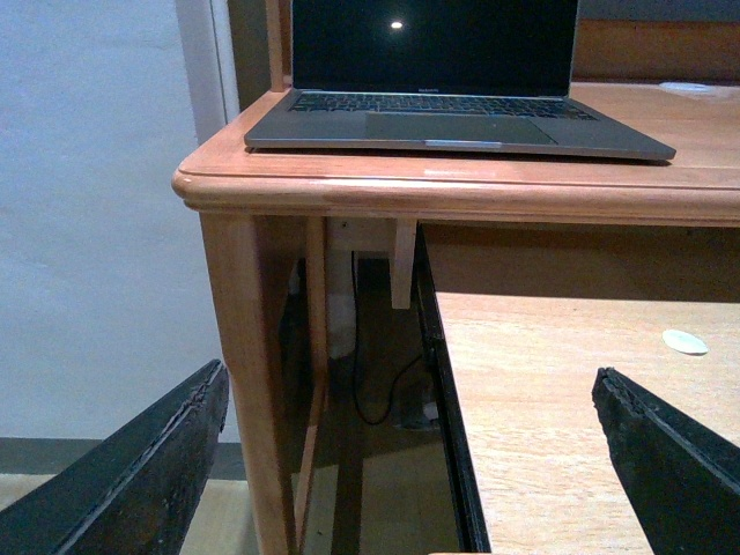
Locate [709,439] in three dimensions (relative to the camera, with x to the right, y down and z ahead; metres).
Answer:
(0.056, 0.026, 0.075)

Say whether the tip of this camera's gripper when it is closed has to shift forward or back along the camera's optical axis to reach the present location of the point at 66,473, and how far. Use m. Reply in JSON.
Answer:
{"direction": "back", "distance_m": 0.036}

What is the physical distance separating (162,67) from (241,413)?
0.402 m

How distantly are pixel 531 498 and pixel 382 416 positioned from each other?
1.029 metres

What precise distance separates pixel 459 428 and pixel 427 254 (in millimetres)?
164

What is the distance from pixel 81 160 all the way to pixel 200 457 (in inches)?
24.47

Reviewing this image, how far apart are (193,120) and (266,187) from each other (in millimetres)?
346

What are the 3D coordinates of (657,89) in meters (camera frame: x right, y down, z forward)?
(0.389, -0.263, 0.619)

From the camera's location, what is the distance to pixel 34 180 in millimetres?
589

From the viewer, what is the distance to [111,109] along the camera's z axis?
54.9 centimetres

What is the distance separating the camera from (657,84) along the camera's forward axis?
2.140ft

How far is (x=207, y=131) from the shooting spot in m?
0.589

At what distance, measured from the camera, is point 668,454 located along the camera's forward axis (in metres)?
0.078

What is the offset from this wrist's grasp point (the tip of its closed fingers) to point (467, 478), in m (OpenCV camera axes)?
(0.034, 0.063, 0.097)

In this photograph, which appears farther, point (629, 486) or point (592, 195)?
point (592, 195)

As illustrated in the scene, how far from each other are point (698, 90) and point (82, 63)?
30.57 inches

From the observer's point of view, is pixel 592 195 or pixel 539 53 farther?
pixel 539 53

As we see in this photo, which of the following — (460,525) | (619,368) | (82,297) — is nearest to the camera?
(460,525)

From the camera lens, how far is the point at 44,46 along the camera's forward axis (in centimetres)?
51.3

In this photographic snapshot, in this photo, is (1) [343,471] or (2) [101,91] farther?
(1) [343,471]

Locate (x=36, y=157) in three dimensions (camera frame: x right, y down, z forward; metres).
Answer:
(-0.419, -0.159, 0.575)

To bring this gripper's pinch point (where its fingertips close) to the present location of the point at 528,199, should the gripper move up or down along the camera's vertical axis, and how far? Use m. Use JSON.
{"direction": "up", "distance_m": 0.074}

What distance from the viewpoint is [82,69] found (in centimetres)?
52.6

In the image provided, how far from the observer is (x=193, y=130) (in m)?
0.565

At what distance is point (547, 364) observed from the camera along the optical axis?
0.875ft

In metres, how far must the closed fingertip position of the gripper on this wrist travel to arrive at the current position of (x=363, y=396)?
1.189

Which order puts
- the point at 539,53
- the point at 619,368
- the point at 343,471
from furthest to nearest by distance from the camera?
the point at 343,471
the point at 539,53
the point at 619,368
